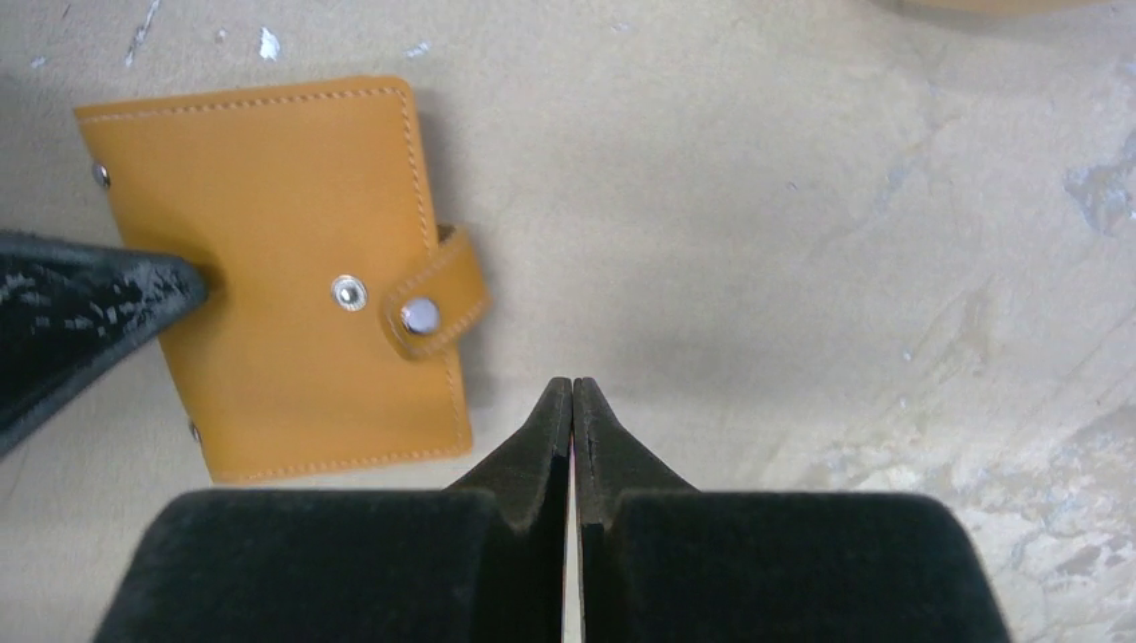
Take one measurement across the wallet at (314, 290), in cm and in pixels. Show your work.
Physical size ~ 10.5 cm
Endpoints: (238, 91), (381, 464)
Size in pixels = sqrt((381 - 238)**2 + (464 - 91)**2) = 399 px
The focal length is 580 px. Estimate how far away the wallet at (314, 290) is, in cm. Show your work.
Depth = focal length * physical size / size in pixels = 580 * 10.5 / 399 = 15.3 cm
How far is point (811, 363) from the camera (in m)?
0.204
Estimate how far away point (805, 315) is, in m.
0.198
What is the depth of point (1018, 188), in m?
0.197
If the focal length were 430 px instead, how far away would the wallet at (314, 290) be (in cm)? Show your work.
Depth = focal length * physical size / size in pixels = 430 * 10.5 / 399 = 11.3 cm
